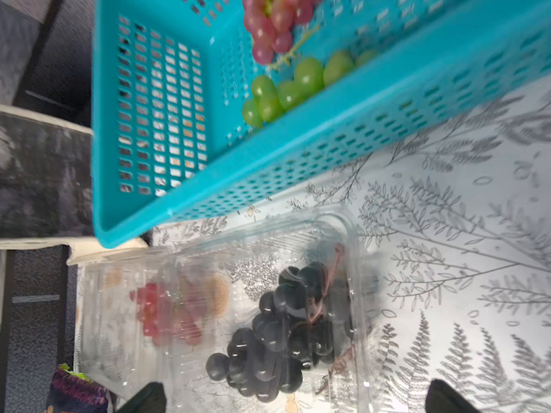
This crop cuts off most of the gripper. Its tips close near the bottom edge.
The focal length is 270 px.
[request] Which vertical way does the arm shift, in its camera's picture, to aim straight at the teal basket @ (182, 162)?
[reply] up
[request] Depth of the teal basket from the viewer in millimetres?
[reply] 267
[request] Does the teal basket appear on the right-hand side relative to the gripper?
[reply] no
